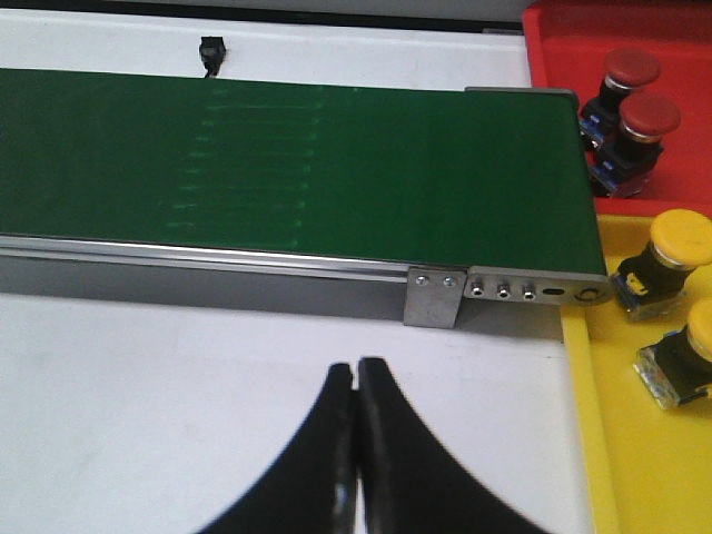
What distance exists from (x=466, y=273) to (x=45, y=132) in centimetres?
29.4

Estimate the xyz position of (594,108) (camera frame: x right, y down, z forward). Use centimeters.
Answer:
(18.3, -11.1, 41.9)

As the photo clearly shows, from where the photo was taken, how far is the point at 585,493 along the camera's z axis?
303mm

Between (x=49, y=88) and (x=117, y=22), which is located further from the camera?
(x=117, y=22)

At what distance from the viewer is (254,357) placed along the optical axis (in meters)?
0.35

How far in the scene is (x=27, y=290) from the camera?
37.7cm

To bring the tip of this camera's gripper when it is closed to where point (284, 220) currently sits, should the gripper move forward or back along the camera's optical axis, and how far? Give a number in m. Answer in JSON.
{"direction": "forward", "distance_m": 0.210}

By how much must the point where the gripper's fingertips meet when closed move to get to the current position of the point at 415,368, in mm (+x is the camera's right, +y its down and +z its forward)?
(37, 40, 229)

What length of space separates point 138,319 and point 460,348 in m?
0.21

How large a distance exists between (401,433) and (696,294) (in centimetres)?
36.3

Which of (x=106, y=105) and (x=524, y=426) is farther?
(x=106, y=105)

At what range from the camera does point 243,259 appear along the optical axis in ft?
1.04

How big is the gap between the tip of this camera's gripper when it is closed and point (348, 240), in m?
0.20

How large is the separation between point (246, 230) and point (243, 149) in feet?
0.22

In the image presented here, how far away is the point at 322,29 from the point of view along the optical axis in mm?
545

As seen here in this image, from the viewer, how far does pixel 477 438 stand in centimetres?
32.1

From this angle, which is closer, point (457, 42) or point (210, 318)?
point (210, 318)

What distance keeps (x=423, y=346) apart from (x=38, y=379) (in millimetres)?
244

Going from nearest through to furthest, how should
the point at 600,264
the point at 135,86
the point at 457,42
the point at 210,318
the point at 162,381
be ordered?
the point at 600,264
the point at 162,381
the point at 210,318
the point at 135,86
the point at 457,42

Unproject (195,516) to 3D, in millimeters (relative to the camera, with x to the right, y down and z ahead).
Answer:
(-86, 143, 302)

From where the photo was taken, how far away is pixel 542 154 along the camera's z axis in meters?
0.35

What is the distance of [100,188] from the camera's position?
1.125 feet

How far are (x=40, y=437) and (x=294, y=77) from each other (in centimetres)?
35.1

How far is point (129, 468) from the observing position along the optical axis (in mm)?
316

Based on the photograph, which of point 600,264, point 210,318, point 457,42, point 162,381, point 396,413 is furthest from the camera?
point 457,42

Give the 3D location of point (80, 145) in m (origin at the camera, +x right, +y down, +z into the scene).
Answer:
(-0.180, -0.072, 0.365)

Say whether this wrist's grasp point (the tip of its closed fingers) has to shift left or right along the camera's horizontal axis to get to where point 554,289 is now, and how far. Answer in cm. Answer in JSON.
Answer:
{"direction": "right", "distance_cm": 11.1}
